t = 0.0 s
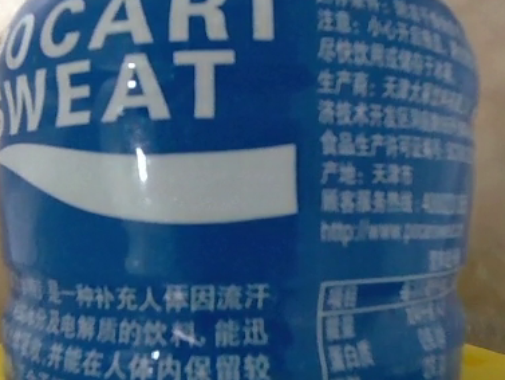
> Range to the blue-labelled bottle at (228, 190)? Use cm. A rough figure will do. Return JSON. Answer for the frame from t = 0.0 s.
{"value_cm": 5}
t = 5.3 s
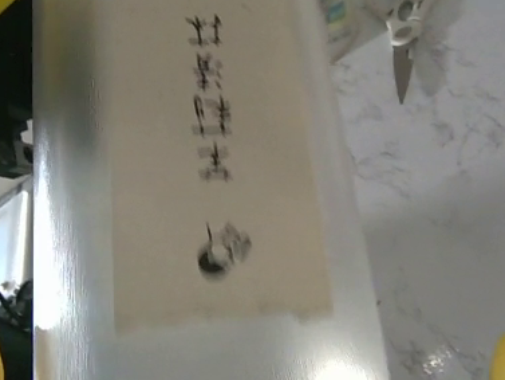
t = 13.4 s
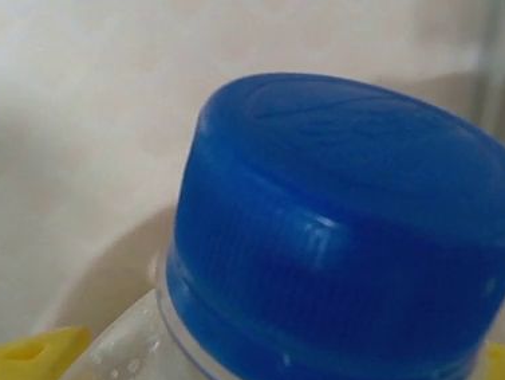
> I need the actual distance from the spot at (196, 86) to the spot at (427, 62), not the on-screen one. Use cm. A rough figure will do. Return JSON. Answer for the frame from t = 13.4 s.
{"value_cm": 19}
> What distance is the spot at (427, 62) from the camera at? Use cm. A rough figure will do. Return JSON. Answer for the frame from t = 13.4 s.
{"value_cm": 43}
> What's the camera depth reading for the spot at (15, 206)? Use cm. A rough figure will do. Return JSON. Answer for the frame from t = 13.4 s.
{"value_cm": 40}
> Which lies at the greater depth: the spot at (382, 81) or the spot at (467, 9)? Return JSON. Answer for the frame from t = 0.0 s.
{"value": "spot at (467, 9)"}
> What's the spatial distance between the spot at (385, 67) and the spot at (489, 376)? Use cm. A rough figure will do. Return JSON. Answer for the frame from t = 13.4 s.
{"value_cm": 37}
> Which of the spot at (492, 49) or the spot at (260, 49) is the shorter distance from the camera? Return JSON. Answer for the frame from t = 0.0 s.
{"value": "spot at (260, 49)"}
